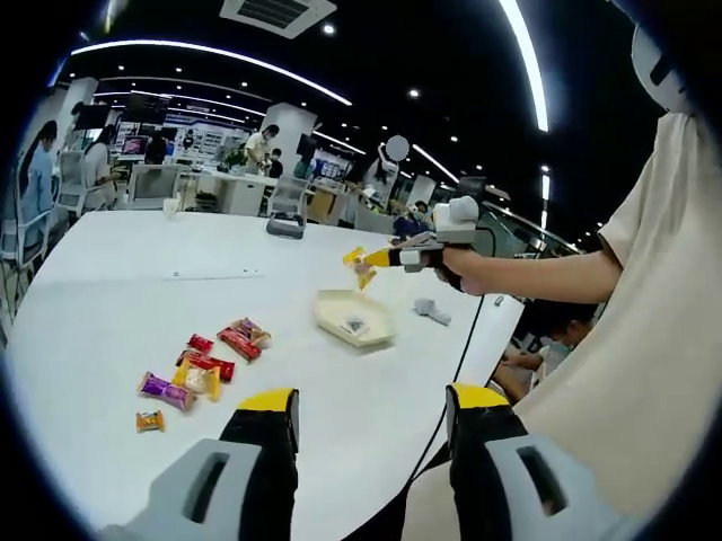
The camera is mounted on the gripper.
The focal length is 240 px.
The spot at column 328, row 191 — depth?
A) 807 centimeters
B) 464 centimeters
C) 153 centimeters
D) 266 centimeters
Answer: B
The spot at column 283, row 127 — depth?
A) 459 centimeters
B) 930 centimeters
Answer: A
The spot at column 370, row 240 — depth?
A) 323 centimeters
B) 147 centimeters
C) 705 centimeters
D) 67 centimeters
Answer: B
